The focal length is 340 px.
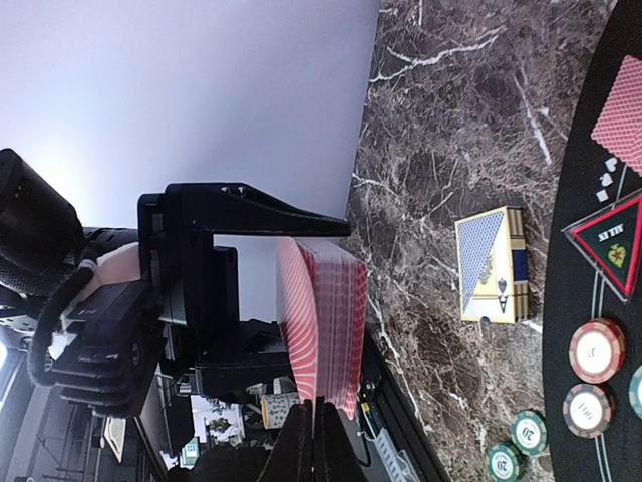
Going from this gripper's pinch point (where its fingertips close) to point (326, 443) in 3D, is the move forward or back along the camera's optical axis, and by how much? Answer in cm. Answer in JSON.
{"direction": "back", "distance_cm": 2.5}

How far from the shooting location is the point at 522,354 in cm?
23.1

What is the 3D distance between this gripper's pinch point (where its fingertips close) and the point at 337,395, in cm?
2.8

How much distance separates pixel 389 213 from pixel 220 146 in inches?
11.82

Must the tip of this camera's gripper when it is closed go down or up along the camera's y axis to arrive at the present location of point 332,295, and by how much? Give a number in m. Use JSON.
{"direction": "up", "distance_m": 0.034}

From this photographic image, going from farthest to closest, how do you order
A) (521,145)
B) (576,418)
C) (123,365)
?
(521,145) > (576,418) > (123,365)

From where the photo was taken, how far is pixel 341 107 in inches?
22.09

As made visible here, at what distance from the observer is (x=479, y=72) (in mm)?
272

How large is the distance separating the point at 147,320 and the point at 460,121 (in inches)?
12.66

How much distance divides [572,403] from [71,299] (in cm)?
28.4

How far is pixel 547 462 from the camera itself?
18.4 centimetres

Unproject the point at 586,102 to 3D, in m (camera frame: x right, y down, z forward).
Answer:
(0.186, -0.094, 0.168)

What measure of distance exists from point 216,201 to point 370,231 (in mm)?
387

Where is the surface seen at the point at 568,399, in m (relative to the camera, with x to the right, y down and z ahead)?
(0.177, 0.108, 0.174)

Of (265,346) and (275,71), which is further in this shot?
(275,71)

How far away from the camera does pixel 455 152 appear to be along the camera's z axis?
1.043 feet

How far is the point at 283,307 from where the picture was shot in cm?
17.9

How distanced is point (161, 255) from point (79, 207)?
1.710 feet

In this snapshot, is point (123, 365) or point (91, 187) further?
point (91, 187)

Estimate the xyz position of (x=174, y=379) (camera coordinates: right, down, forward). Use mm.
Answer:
(-78, 78, 175)

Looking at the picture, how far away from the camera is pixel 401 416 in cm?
40.1

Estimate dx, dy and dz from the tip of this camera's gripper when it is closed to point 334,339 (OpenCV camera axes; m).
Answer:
(0.008, -0.018, 0.023)

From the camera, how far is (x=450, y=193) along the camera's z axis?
1.079ft

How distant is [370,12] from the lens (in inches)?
19.24

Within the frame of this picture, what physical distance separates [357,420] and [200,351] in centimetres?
43.7

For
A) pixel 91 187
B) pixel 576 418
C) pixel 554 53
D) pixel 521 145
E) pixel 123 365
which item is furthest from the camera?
pixel 91 187

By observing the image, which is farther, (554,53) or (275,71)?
(275,71)
